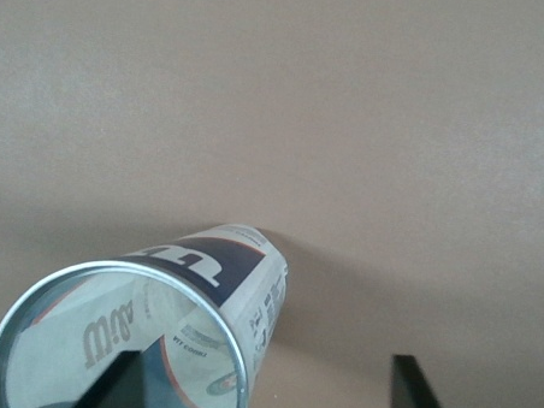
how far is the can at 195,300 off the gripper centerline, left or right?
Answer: 20 mm left.
